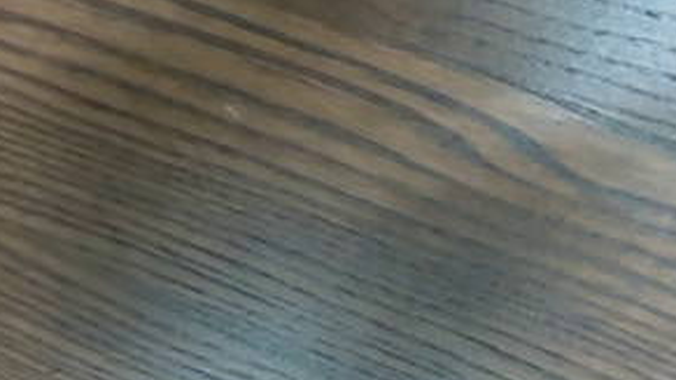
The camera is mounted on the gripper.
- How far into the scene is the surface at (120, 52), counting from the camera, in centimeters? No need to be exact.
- 17 cm
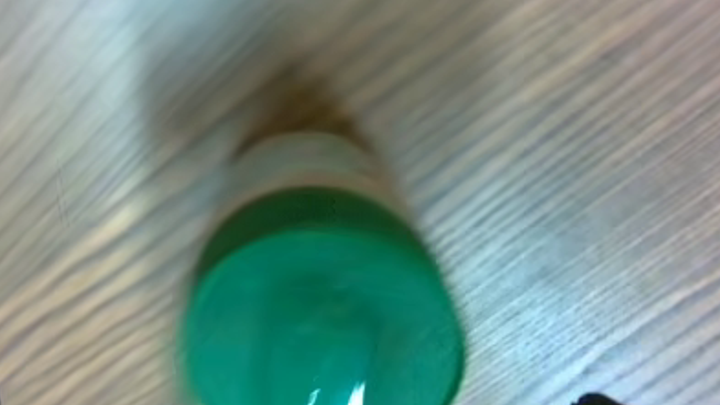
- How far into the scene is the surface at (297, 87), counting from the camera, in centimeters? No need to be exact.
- 19 cm
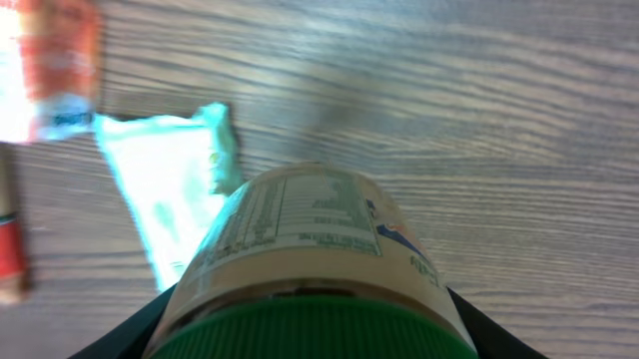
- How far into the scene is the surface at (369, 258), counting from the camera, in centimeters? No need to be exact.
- 6 cm
